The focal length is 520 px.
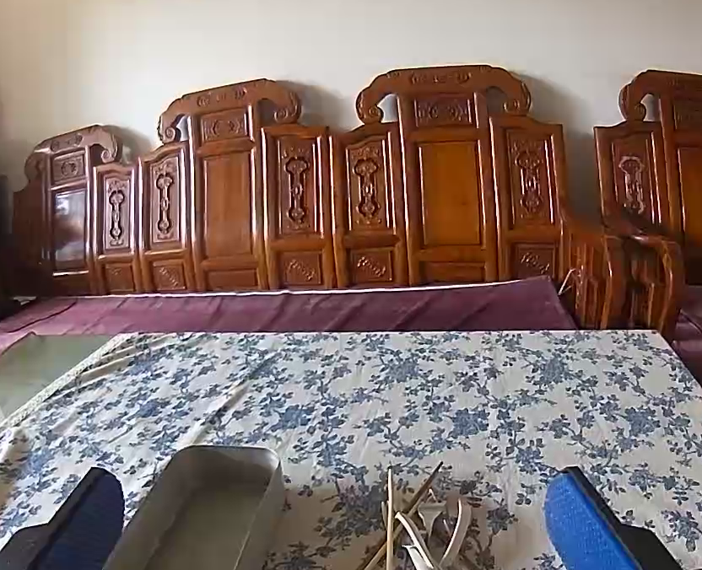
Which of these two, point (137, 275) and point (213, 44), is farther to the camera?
point (137, 275)

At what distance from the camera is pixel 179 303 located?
1.562m

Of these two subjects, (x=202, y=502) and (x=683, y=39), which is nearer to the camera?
(x=202, y=502)

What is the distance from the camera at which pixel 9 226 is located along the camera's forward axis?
1.889 meters

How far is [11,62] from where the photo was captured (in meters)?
1.772

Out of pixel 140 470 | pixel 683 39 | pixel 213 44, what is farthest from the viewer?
pixel 213 44

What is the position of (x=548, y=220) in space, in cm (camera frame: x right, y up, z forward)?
(57.1, 19.4, 143.0)

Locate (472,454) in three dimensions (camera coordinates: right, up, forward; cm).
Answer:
(14.0, -19.2, 56.3)

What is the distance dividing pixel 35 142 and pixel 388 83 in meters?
1.485

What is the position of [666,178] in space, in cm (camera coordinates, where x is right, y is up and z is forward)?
(93.9, 33.7, 132.9)

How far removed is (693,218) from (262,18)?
4.891 feet

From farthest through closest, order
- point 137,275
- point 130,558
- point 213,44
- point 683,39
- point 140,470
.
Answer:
point 137,275, point 213,44, point 683,39, point 140,470, point 130,558

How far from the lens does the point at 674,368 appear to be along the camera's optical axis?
2.250ft

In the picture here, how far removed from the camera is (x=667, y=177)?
132.8 centimetres

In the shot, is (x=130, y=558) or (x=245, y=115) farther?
(x=245, y=115)

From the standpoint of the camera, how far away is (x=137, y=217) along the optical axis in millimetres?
1744

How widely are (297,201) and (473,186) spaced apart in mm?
539

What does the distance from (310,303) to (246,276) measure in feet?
1.042

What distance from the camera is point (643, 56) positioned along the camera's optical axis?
4.326ft

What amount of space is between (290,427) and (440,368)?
9.92 inches

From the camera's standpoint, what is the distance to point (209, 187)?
1671 millimetres

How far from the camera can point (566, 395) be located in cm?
66.0

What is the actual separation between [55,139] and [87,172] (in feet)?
0.767
